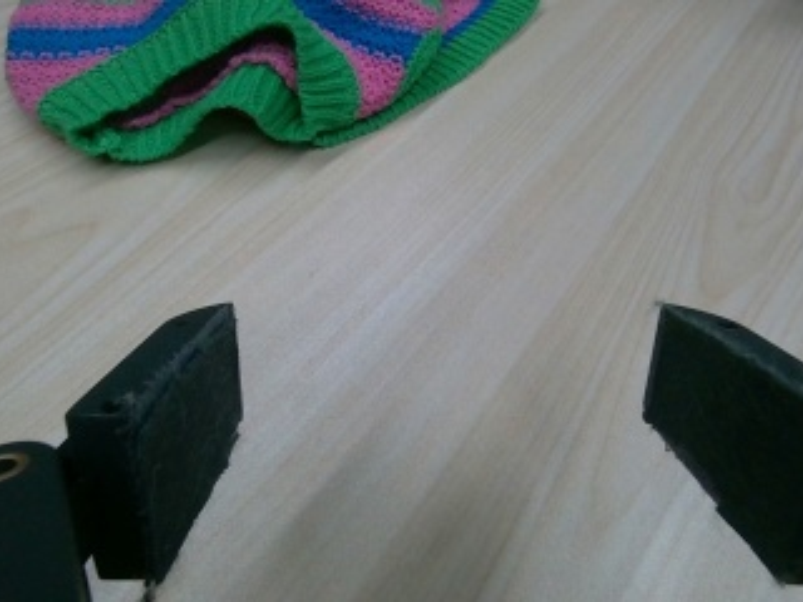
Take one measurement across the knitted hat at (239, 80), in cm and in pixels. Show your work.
True size ≈ 16.1 cm
Opposite edges: (8, 80), (455, 80)
Size in the image = 455 − 8 = 447 px
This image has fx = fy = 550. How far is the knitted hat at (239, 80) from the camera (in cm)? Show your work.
Distance = focal length × true size / size in the image = 550 × 16.1 / 447 = 19.8 cm
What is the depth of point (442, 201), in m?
0.183
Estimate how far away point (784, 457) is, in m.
0.065
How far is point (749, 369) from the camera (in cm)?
7.1
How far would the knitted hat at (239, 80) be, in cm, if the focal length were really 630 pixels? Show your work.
Distance = focal length × true size / size in the image = 630 × 16.1 / 447 = 22.7 cm
